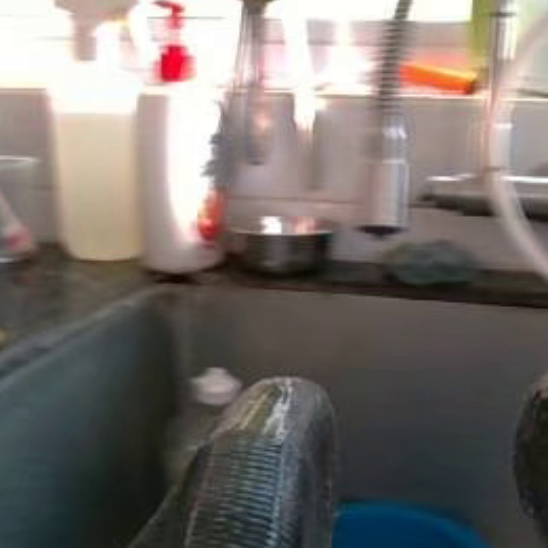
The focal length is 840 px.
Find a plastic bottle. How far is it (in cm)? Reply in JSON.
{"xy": [213, 391], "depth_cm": 60.3}
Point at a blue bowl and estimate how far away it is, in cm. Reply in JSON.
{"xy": [372, 528], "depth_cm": 64.9}
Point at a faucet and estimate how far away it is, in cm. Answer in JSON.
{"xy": [387, 192], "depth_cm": 42.2}
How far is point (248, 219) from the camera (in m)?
0.662
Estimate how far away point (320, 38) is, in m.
0.676
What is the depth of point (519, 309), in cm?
59.5
